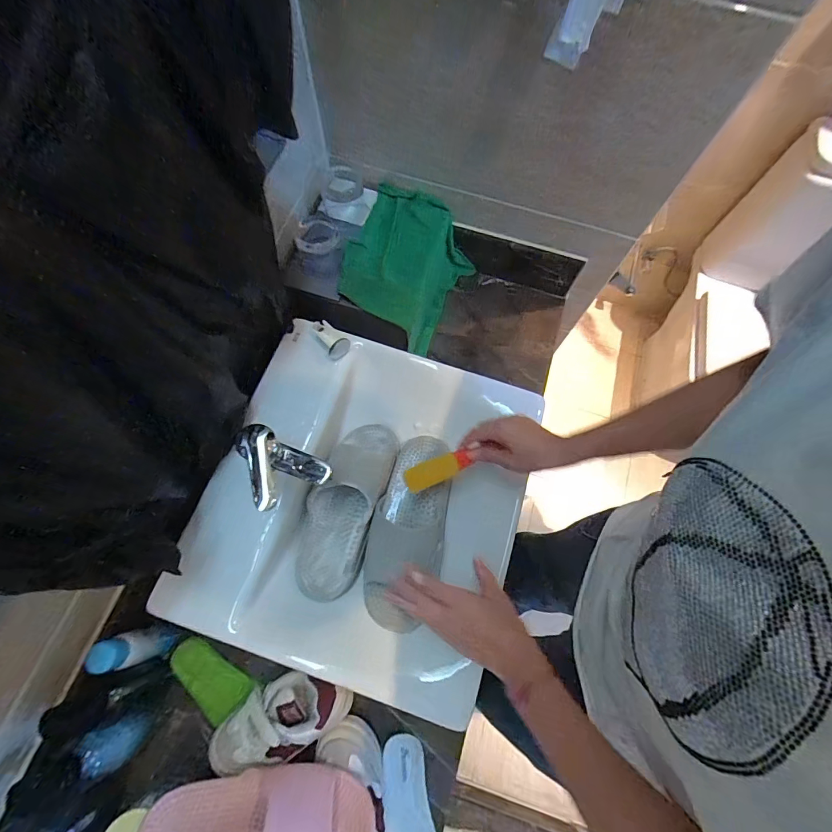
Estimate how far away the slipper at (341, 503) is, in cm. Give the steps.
Edge pixels: (374, 423), (316, 602)
Physical size parallel to the image plane ~ 27.2 cm
Size in pixels = sqrt((374 - 316)**2 + (602 - 423)**2) = 188 px
Focal length ~ 400 px
Distance from the camera = focal length * physical size / size in pixels = 400 * 27.2 / 188 = 57.9 cm
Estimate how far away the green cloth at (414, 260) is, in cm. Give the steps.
Edge pixels: (439, 201), (372, 315)
Physical size parallel to the image plane ~ 24.7 cm
Size in pixels = sqrt((439 - 372)**2 + (315 - 201)**2) = 132 px
Distance from the camera = focal length * physical size / size in pixels = 400 * 24.7 / 132 = 74.8 cm
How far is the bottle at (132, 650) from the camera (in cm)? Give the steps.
Edge pixels: (84, 662), (182, 635)
Physical size parallel to the image plane ~ 13.3 cm
Size in pixels = sqrt((182 - 84)**2 + (662 - 635)**2) = 102 px
Distance from the camera = focal length * physical size / size in pixels = 400 * 13.3 / 102 = 52.2 cm
